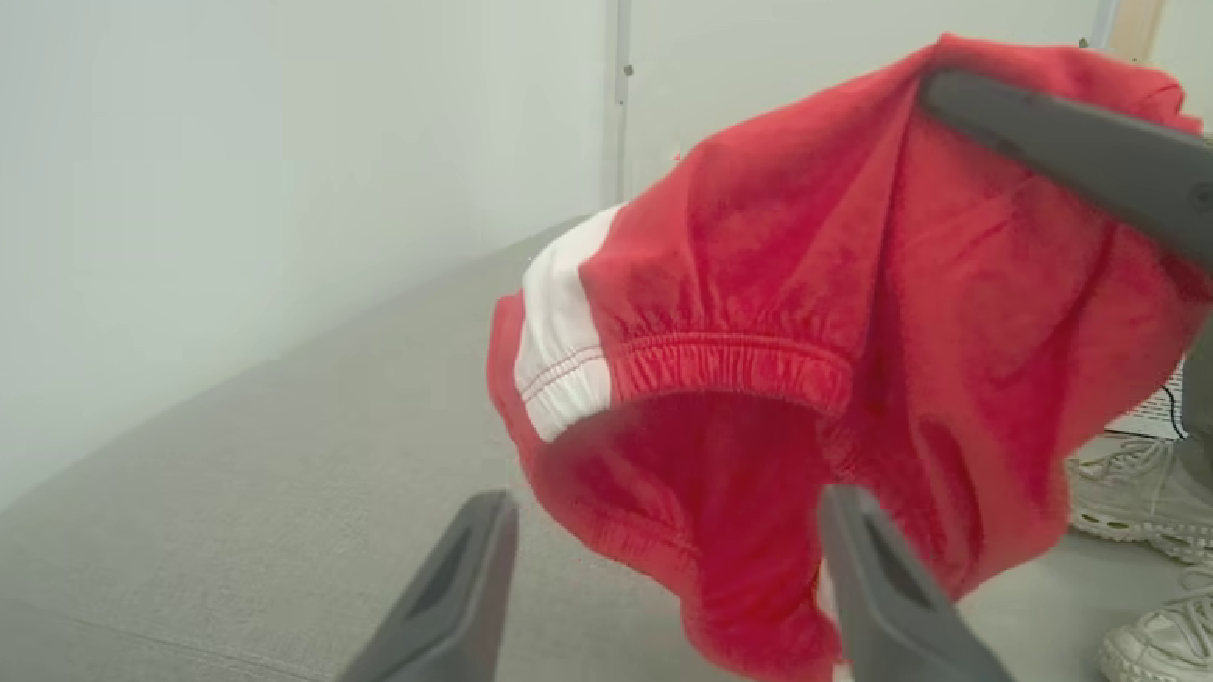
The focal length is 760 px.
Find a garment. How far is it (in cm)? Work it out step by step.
Pixel: (857, 310)
Opposite edges: (748, 122), (1026, 558)
Size in pixels = √((1026 - 748)² + (558 - 122)²) = 517 px
True size ≈ 13.6 cm
Depth = focal length · true size / size in pixels = 760 · 13.6 / 517 = 20.0 cm
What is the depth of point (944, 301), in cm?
19.0
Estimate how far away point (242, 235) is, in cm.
75.3
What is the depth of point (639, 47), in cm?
159.2
